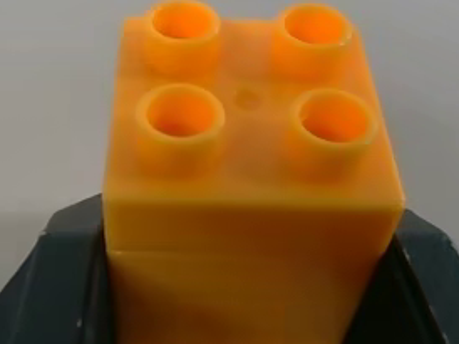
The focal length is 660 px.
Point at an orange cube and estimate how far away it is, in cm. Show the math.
Pixel: (253, 197)
Opposite edges: (106, 179), (401, 187)
Apparent size = √((401 - 106)² + (187 - 179)²) = 295 px
Actual size ≈ 3.1 cm
Depth = focal length · actual size / apparent size = 660 · 3.1 / 295 = 6.9 cm
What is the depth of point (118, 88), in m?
0.08
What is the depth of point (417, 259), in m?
0.07
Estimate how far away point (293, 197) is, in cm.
7.1
